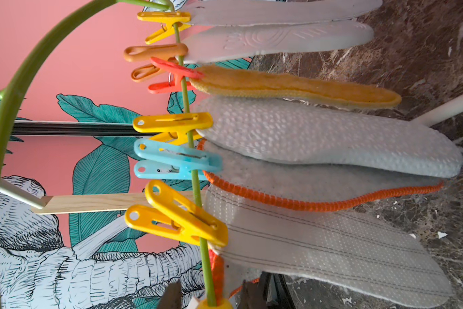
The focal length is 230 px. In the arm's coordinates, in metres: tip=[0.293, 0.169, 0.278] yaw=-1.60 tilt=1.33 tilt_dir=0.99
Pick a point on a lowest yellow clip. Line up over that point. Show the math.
Lowest yellow clip: at (191, 224)
Going straight down, the gripper lands at: (209, 292)
Error right in the image: about -0.020 m
Error up in the image: about 0.021 m
Image right, in the arm's axes = (cos(yaw), sin(yaw)) = (cos(-1.60), sin(-1.60)) = (-0.029, -1.000)
Image up, in the arm's axes = (-sin(yaw), cos(yaw)) = (1.000, -0.029)
Move = error right * image right + error up * image up = -0.020 * (-0.029, -1.000) + 0.021 * (1.000, -0.029) = (0.022, 0.019) m
Target = tip + move = (0.293, 0.169) + (0.022, 0.019) = (0.315, 0.188) m
Length of the move = sqrt(0.022^2 + 0.019^2) = 0.029 m
Lined up before moving (within 0.02 m)? 0.029 >= 0.02, so no
